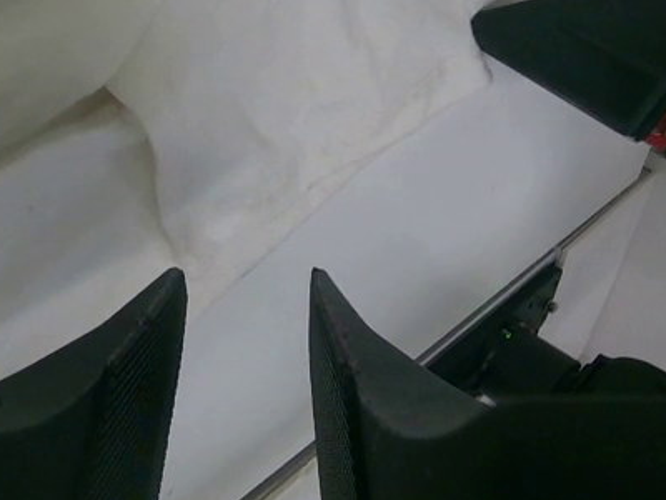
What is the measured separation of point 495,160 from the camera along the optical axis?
393mm

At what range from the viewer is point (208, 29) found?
18.9cm

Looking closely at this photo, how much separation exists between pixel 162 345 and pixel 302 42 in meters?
0.142

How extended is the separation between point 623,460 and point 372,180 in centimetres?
27.1

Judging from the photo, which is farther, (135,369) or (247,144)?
(247,144)

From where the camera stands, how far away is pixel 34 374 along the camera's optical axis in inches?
3.36

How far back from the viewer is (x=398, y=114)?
0.953 ft

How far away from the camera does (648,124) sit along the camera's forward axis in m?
0.257

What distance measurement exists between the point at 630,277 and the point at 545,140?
397 mm

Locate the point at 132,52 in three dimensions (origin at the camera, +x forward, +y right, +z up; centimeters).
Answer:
(17.3, -5.5, 5.5)

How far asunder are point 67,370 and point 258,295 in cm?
19.3

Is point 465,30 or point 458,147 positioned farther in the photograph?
point 458,147

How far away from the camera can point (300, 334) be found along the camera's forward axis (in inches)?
12.66

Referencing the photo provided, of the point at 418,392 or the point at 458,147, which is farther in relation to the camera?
the point at 458,147

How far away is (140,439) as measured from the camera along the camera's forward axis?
0.096 metres

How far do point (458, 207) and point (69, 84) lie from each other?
265mm

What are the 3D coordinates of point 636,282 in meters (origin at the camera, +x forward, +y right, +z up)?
(0.762, 0.336, -0.035)

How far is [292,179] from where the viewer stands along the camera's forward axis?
255mm

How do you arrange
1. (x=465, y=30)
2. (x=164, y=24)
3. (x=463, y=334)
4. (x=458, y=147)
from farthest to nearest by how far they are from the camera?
(x=463, y=334) → (x=458, y=147) → (x=465, y=30) → (x=164, y=24)

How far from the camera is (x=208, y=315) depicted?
10.24 inches

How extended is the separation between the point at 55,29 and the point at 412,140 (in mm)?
190

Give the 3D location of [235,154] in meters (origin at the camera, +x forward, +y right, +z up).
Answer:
(0.225, -0.034, 0.033)

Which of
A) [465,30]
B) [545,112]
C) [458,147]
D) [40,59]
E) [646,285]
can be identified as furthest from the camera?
[646,285]
